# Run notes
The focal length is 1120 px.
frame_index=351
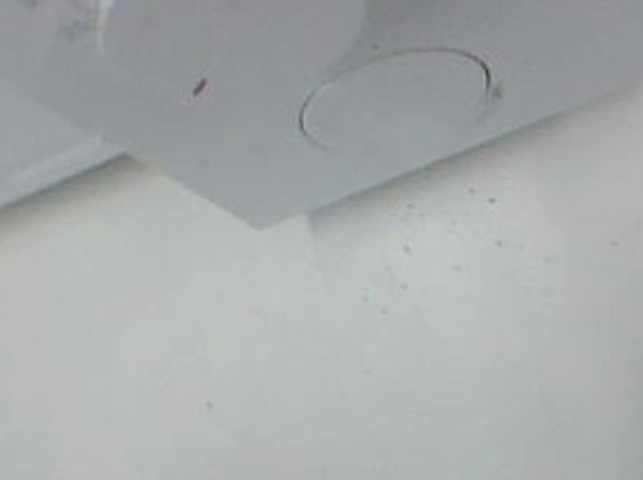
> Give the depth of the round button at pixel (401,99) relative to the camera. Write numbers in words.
twenty-one centimetres
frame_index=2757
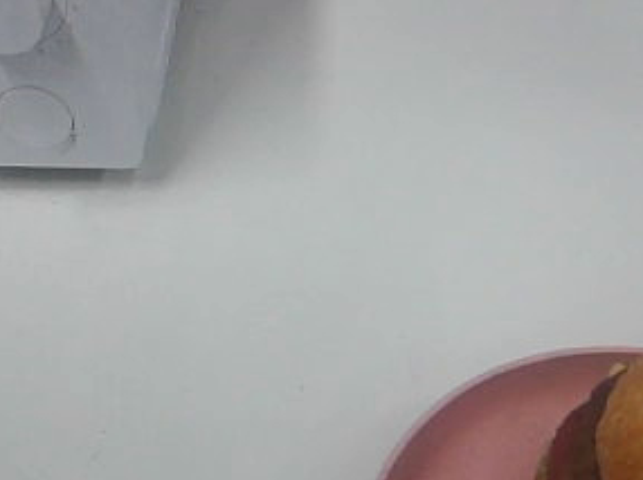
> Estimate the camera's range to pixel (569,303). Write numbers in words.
forty-seven centimetres
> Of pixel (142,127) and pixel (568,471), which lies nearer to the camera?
pixel (568,471)
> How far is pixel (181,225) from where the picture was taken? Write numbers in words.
fifty-one centimetres
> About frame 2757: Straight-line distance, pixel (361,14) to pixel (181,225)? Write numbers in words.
nineteen centimetres
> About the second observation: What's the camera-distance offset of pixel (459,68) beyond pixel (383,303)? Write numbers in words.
twelve centimetres
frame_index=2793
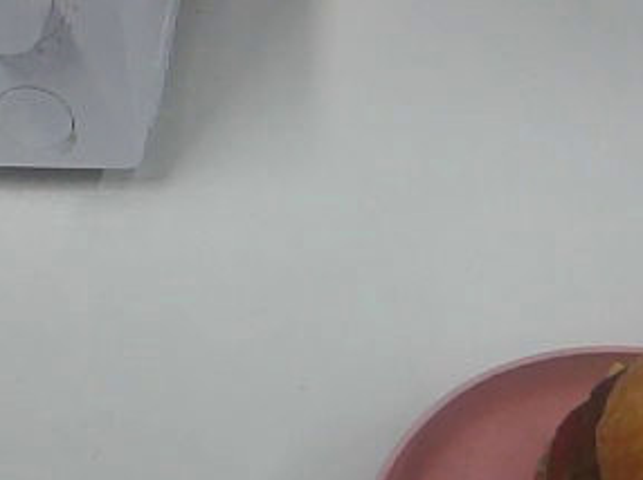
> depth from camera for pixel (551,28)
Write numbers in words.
sixty-two centimetres
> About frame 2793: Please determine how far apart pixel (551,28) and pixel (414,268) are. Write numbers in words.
twenty centimetres
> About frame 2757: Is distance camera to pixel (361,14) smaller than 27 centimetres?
no
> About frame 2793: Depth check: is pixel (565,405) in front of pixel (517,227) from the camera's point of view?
yes
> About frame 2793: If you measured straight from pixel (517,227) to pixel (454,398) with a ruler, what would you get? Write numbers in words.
thirteen centimetres
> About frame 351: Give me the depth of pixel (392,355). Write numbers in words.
twenty-four centimetres
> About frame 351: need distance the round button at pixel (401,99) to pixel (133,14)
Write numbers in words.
seven centimetres
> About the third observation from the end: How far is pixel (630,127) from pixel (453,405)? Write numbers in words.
seven centimetres
